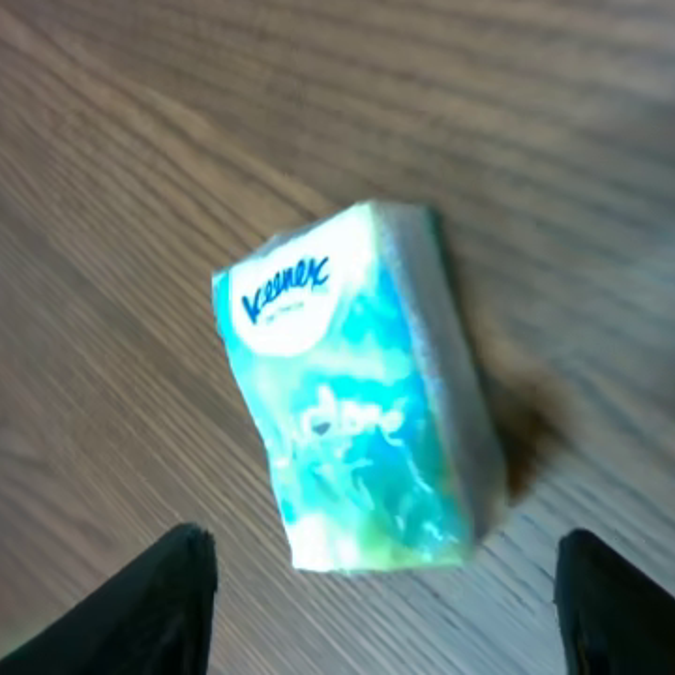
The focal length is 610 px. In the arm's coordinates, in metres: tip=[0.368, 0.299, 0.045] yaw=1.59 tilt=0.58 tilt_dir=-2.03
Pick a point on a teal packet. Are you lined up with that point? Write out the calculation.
Teal packet: at (340, 329)
Spot straight below the gripper: (487, 479)
Gap right in the image ~ -0.028 m
Gap up in the image ~ 0.031 m
Image right, in the arm's axes = (cos(yaw), sin(yaw)) = (cos(1.59), sin(1.59)) = (-0.019, 1.000)
Image up, in the arm's axes = (-sin(yaw), cos(yaw)) = (-1.000, -0.019)
Move = gap right * image right + gap up * image up = -0.028 * (-0.019, 1.000) + 0.031 * (-1.000, -0.019) = (-0.030, -0.029) m
New position = tip + move = (0.368, 0.299) + (-0.030, -0.029) = (0.338, 0.270) m
Distance to move = sqrt((-0.030)**2 + (-0.029)**2) = 0.042 m
Lined up (within 0.02 m)? 0.042 >= 0.02, so no
